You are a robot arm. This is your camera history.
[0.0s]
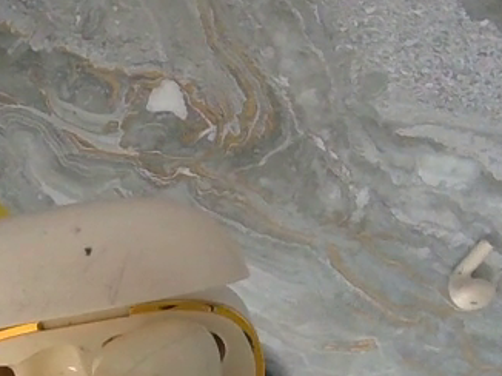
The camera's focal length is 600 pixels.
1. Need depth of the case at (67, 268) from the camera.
Roughly 76 millimetres.
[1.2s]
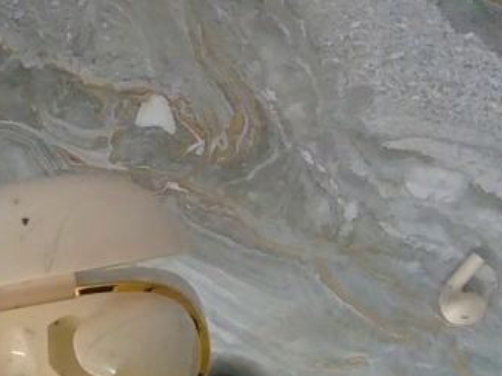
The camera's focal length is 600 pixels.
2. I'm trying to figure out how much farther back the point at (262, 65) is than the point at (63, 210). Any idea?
Roughly 213 millimetres.
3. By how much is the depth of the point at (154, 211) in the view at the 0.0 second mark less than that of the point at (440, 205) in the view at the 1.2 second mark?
197 millimetres.
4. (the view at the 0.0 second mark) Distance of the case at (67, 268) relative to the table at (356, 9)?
Roughly 235 millimetres.
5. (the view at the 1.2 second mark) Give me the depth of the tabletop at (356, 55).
Roughly 282 millimetres.
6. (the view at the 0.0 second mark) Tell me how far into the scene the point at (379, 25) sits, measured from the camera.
Roughly 281 millimetres.
